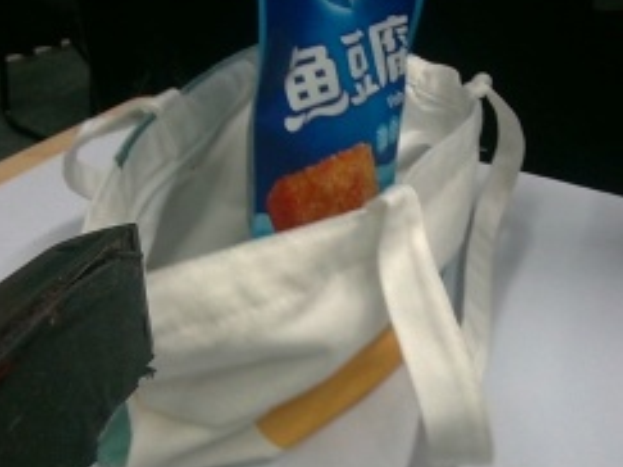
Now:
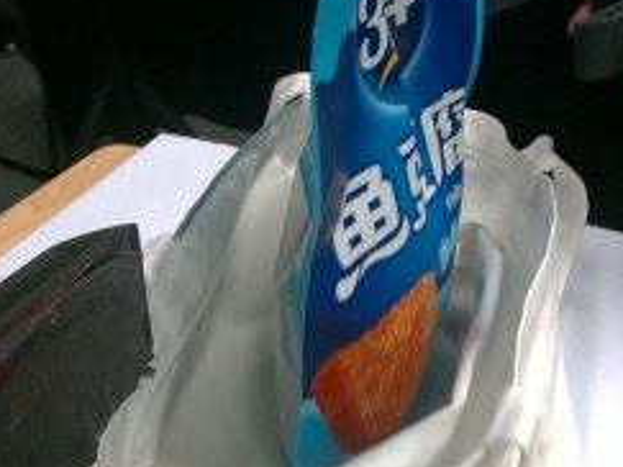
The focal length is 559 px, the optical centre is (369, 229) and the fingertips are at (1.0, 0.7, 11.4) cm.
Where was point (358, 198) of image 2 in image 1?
[307, 65]
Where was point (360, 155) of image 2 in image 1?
[308, 34]
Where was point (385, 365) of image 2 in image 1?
[326, 206]
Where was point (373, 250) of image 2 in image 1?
[317, 106]
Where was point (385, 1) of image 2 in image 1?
out of view
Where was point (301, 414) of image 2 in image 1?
[256, 224]
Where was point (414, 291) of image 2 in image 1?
[351, 151]
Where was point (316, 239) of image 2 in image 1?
[266, 80]
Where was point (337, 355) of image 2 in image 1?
[285, 178]
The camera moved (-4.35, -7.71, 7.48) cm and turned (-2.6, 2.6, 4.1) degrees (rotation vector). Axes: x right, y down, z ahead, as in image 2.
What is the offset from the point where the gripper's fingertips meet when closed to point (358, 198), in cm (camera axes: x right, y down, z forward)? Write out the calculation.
In image 1: (307, 65)
Lens distortion: small
Corrected for the turn = (307, 65) rotated by (2.6, -2.6, -4.1) degrees = (267, 42)
Shift in y = 42 − 198 = -156 px
Pixels from centre = 42 − 229 = -187 px
Depth = (focal length × move down − pixels from centre × move ahead) ÷ shift = (559 × (-7.71) − (-187) × 7.48) ÷ (-156) = (-4309.89 − (-1398.76)) ÷ (-156) = -2911.13 ÷ (-156) = 18.7 cm
Right of the camera = (x − centre x) × depth ÷ focal length = (358 − 369) × 18.7 ÷ 559 = -0.4 cm
Down from the camera = (y − centre y) × depth ÷ focal length = (198 − 229) × 18.7 ÷ 559 = -1.0 cm
From the fingertips = (right, down, depth) − fingertips = (-0.4, -1.0, 18.7) − (1.0, 0.7, 11.4) = (-1.4, -1.7, 7.3) cm
Between the fingers? no
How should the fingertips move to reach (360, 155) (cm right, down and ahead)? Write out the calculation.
In image 1: (308, 34)
Lens distortion: small
Corrected for the turn = (308, 34) rotated by (2.6, -2.6, -4.1) degrees = (266, 10)
Shift in y = 10 − 155 = -145 px
Pixels from centre = 10 − 229 = -219 px
Depth = (focal length × move down − pixels from centre × move ahead) ÷ shift = (559 × (-7.71) − (-219) × 7.48) ÷ (-145) = (-4309.89 − (-1638.12)) ÷ (-145) = -2671.77 ÷ (-145) = 18.4 cm
Right of the camera = (x − centre x) × depth ÷ focal length = (360 − 369) × 18.4 ÷ 559 = -0.3 cm
Down from the camera = (y − centre y) × depth ÷ focal length = (155 − 229) × 18.4 ÷ 559 = -2.4 cm
From the fingertips = (right, down, depth) − fingertips = (-0.3, -2.4, 18.4) − (1.0, 0.7, 11.4) = (-1.3, -3.1, 7.0) cm
Between the fingers? no
